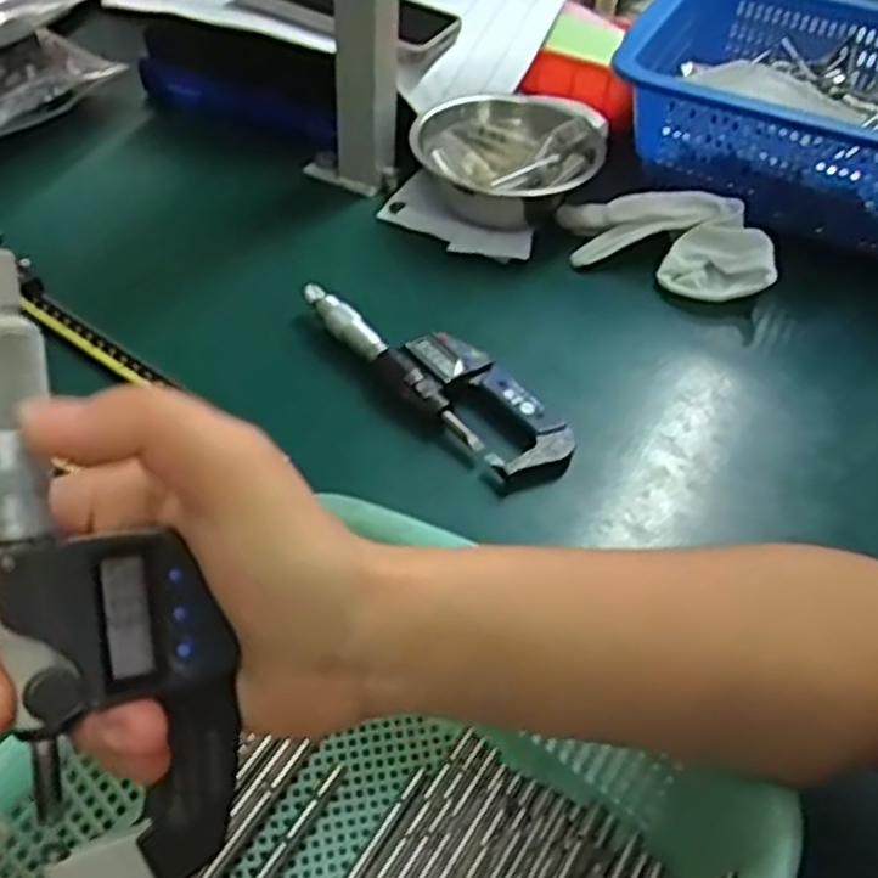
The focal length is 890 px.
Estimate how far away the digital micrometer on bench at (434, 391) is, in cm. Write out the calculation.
Edge pixels: (314, 283), (538, 483)
Actual size ≈ 16.5 cm
Size in the image = √((538 − 314)² + (483 − 283)²) = 300 px
Depth = focal length × actual size ÷ size in the image = 890 × 16.5 ÷ 300 = 49.0 cm
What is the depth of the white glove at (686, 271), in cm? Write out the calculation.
Edge pixels: (569, 258), (775, 257)
Actual size ≈ 12.8 cm
Size in the image = √((775 − 569)² + (258 − 257)²) = 206 px
Depth = focal length × actual size ÷ size in the image = 890 × 12.8 ÷ 206 = 55.3 cm
